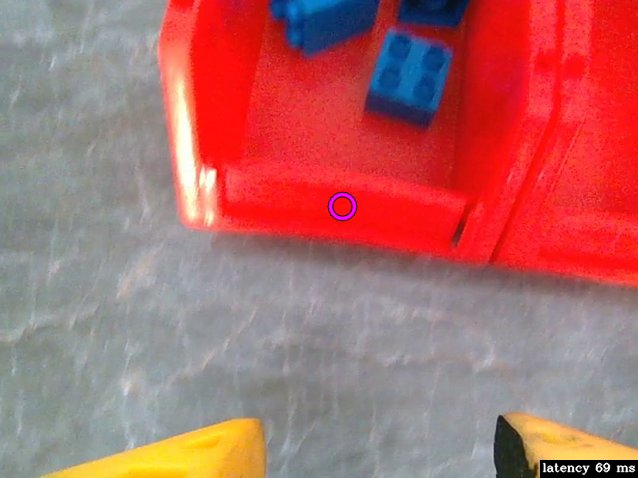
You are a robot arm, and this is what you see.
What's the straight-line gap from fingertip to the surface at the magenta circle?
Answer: Looks like 98 mm.
